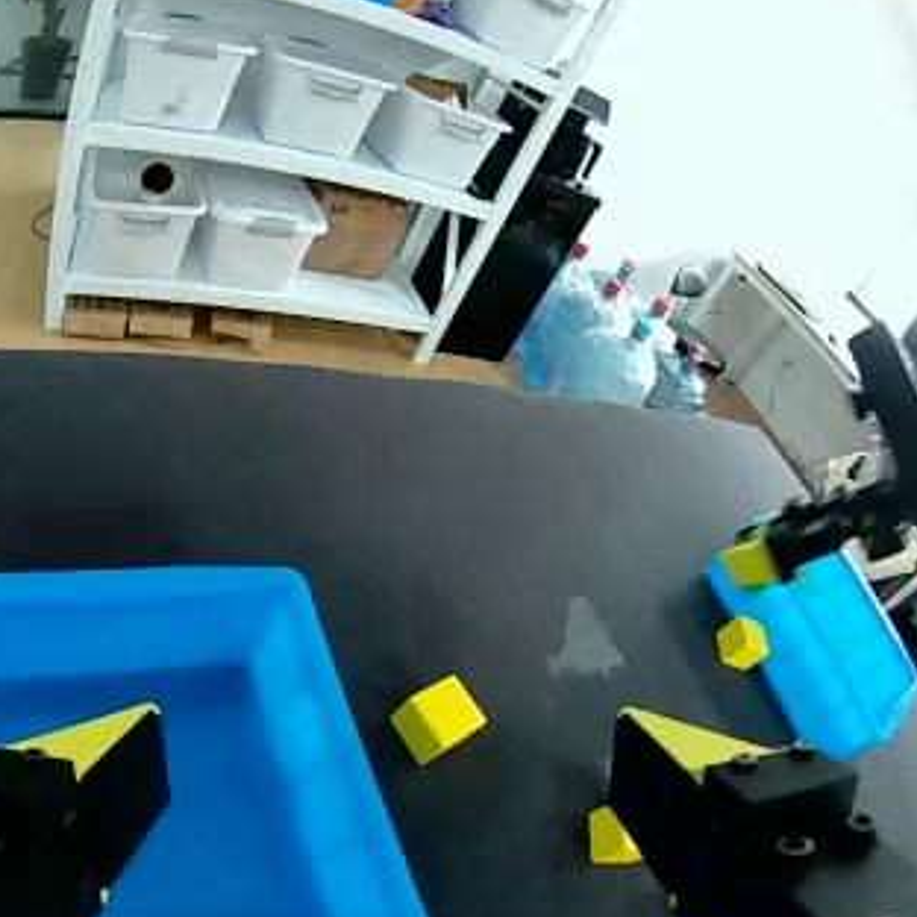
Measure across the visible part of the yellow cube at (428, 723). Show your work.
True size ≈ 4.0 cm
Edges: (402, 741), (469, 697)
Size in pixels = √((469 - 402)² + (741 - 697)²) = 80 px
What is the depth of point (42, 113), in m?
2.164
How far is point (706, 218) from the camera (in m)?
2.375
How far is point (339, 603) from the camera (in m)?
0.340
